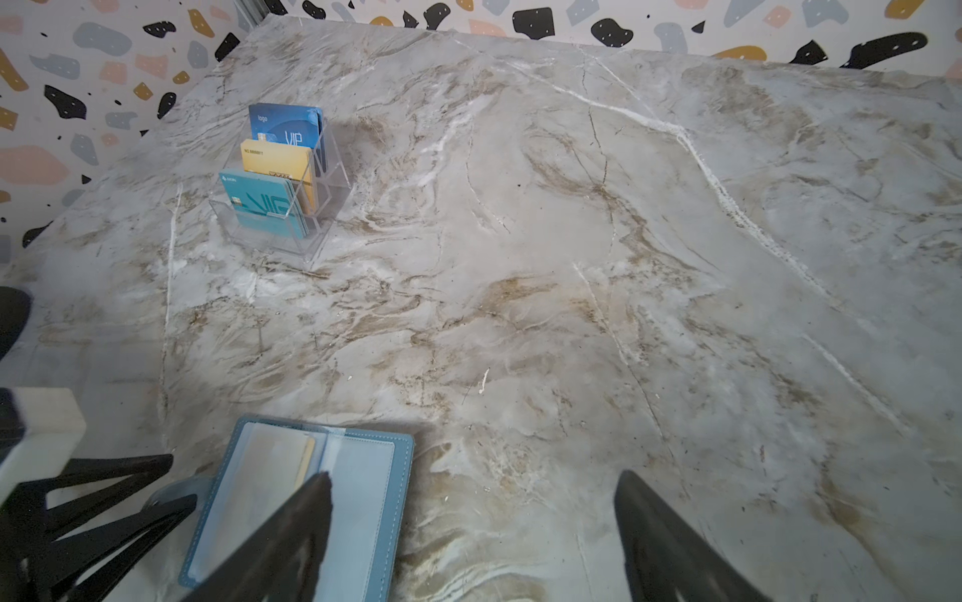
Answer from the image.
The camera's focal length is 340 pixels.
> Name the horizontal direction in the image that the yellow credit card at <268, 157> should be moved to align with the gripper.
(a) right
(b) left
(a) right
> To sit in the horizontal centre of the image, should the blue VIP card at <262, 195> move right or left?
(a) left
(b) right
(b) right
> Does 130 millimeters of forward motion undershoot the yellow credit card at <268, 157>, in terms of where the gripper's fingertips end up?
(a) Yes
(b) No
(a) Yes
